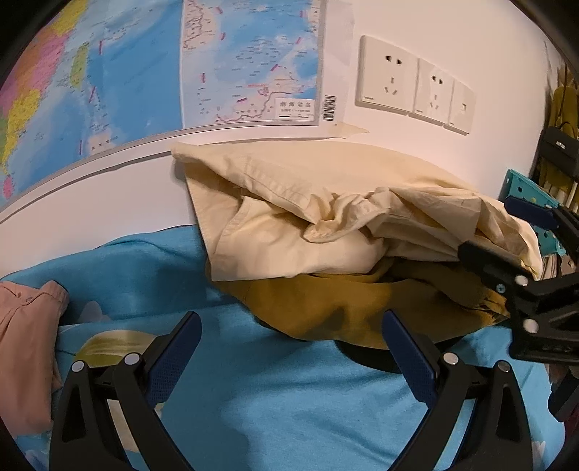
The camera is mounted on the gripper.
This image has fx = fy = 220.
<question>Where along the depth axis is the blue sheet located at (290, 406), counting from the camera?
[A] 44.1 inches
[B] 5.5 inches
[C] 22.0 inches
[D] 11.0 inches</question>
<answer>[B]</answer>
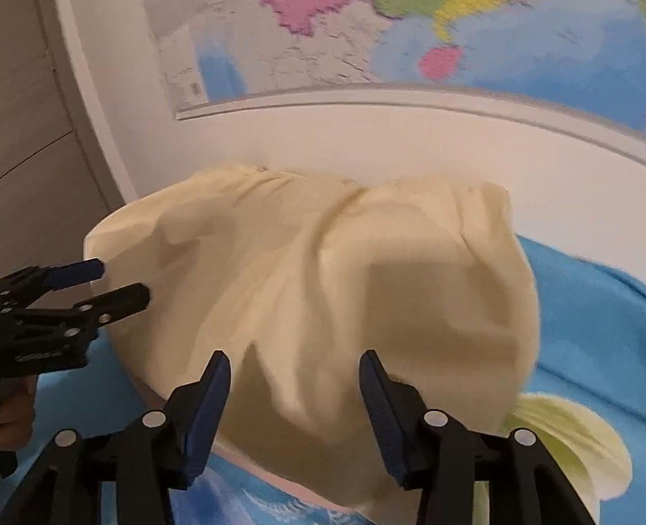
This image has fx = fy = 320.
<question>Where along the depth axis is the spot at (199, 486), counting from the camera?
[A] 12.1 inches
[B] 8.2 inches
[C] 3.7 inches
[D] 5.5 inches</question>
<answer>[D]</answer>
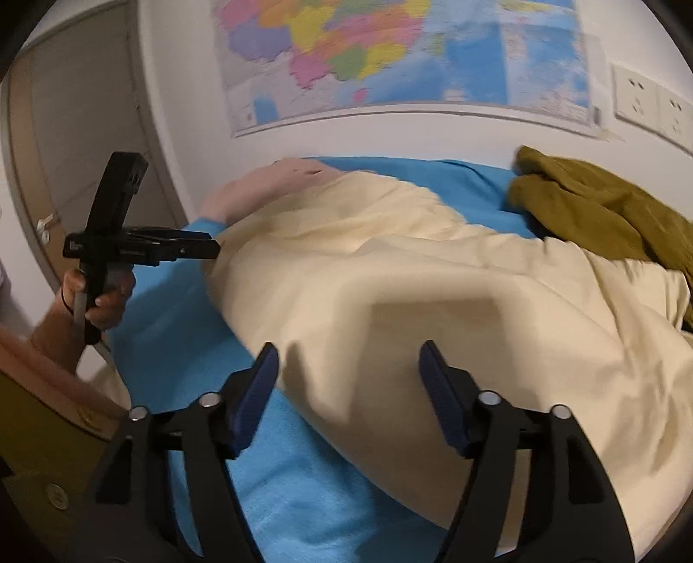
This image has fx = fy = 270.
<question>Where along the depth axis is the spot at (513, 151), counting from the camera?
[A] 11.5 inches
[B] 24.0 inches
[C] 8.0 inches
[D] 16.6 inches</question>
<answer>[A]</answer>
